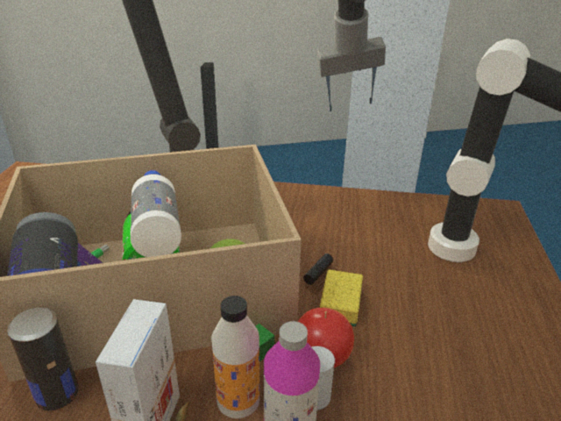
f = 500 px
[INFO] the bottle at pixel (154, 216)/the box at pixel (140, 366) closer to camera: the box
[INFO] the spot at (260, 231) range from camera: 92.2 centimeters
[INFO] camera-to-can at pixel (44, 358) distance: 58.1 centimeters
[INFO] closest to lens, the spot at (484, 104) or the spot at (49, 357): the spot at (49, 357)
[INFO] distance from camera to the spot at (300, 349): 53.1 centimeters
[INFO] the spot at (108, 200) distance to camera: 88.6 centimeters
